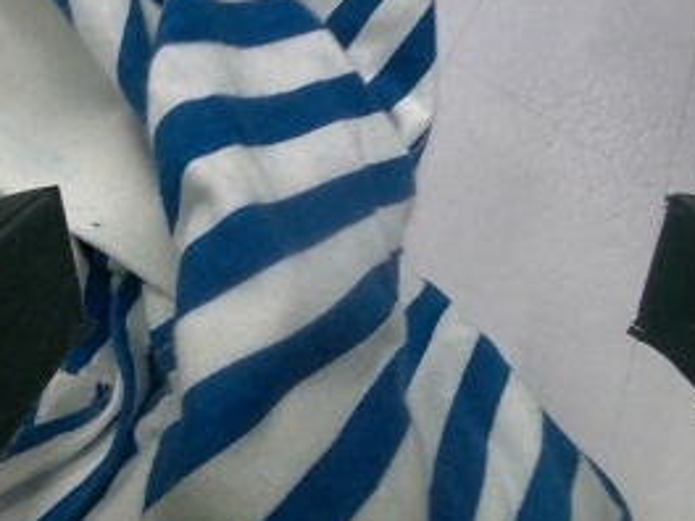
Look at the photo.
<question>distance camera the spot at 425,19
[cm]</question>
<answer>13.5 cm</answer>
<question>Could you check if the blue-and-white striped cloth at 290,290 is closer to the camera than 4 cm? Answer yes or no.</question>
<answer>no</answer>
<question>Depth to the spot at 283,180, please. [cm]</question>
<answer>9.4 cm</answer>
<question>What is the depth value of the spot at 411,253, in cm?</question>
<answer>16.6 cm</answer>
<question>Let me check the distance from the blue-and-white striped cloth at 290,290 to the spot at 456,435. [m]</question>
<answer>0.047 m</answer>
